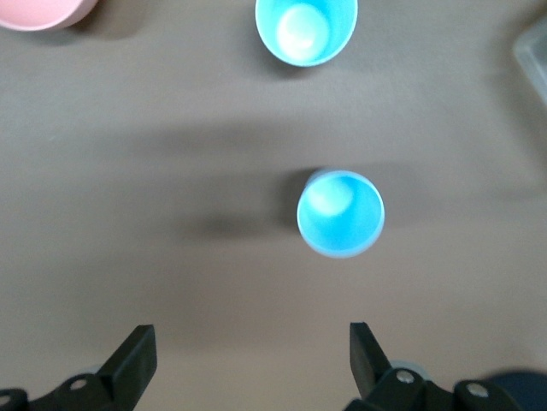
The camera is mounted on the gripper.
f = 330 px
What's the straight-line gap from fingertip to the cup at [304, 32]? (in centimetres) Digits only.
28.8
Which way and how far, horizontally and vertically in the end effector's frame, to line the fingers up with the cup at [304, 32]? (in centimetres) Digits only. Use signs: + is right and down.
4.2, -21.3
